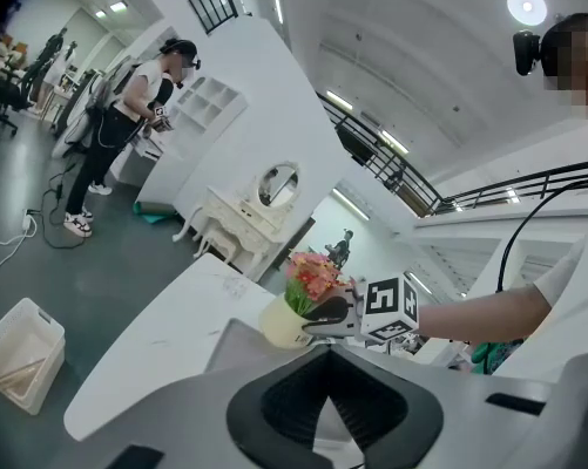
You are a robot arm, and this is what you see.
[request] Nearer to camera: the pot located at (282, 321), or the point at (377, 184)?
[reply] The pot located at (282, 321).
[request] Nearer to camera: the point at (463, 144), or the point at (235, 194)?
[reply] The point at (235, 194).
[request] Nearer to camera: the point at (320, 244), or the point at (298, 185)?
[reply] The point at (298, 185).
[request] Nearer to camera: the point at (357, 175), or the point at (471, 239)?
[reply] The point at (471, 239).
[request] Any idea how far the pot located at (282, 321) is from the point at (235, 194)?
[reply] 7.4 feet.
